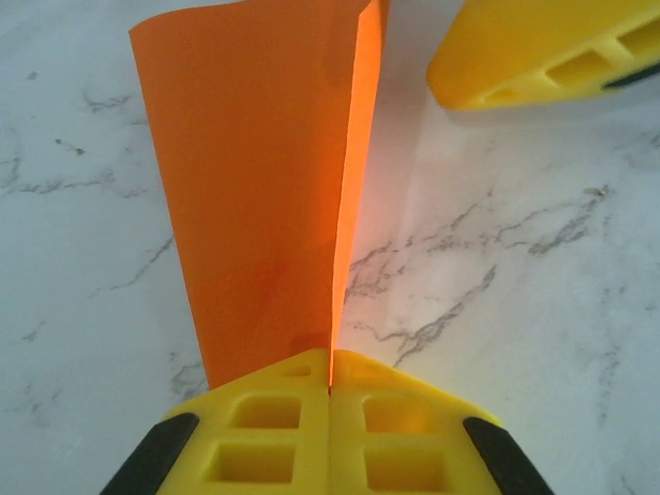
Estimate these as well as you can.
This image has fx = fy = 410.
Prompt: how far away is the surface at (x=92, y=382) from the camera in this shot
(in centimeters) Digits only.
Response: 10.5

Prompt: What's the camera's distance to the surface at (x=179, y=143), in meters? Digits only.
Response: 0.127

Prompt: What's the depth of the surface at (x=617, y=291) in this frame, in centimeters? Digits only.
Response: 10.1

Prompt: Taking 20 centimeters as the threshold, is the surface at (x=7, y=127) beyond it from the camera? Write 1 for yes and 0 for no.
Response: 0

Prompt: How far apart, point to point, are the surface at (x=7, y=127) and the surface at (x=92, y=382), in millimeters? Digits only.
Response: 98

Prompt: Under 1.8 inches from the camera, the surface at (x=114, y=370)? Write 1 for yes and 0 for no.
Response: 0

